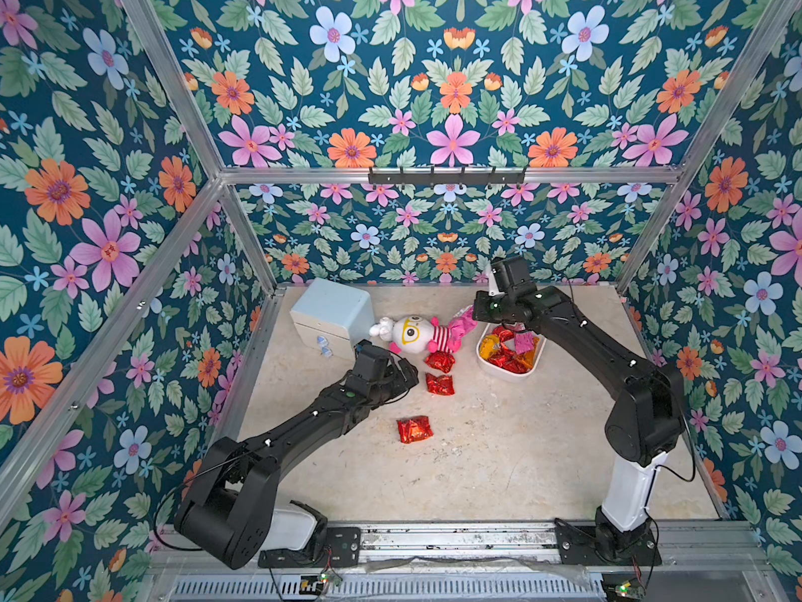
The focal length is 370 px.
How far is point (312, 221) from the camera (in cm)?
108.0
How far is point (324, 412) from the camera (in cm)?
58.3
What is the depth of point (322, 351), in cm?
103.5
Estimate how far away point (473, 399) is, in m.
0.97
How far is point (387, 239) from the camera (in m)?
1.13
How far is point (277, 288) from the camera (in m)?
1.26
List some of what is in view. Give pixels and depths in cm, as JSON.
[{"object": "small white plush bunny", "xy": [383, 328], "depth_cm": 105.6}]
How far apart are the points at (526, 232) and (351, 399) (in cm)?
75.3
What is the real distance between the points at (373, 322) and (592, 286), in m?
0.75
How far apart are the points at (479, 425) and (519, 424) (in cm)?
9.9
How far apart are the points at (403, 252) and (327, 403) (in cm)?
66.6
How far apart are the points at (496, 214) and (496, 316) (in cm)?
41.9
